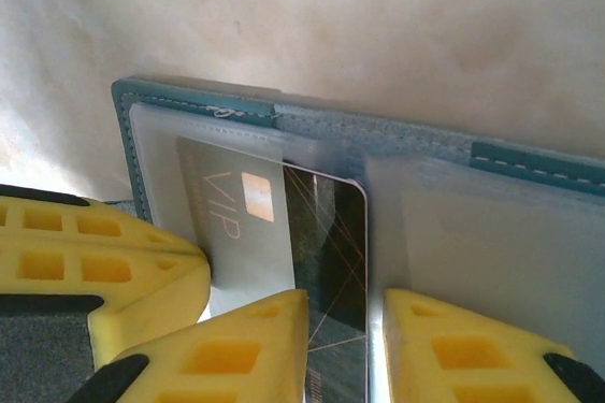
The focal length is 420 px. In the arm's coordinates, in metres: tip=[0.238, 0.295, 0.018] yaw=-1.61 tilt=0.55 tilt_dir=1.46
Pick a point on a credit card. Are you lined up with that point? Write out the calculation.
Credit card: at (281, 226)
Spot straight below the gripper: (350, 305)
Offset right in the picture ≈ -0.019 m
Offset up in the picture ≈ 0.015 m
Picture right, in the arm's axes = (cos(yaw), sin(yaw)) = (cos(-1.61), sin(-1.61)) = (-0.039, -0.999)
Picture up, in the arm's axes = (-sin(yaw), cos(yaw)) = (0.999, -0.039)
Move = offset right · picture right + offset up · picture up = -0.019 · (-0.039, -0.999) + 0.015 · (0.999, -0.039) = (0.016, 0.018) m
Goal = tip + move = (0.238, 0.295) + (0.016, 0.018) = (0.254, 0.313) m
Distance to move = √(0.016² + 0.018²) = 0.024 m
Lined up (within 0.02 m)? 0.024 ≥ 0.02, so no
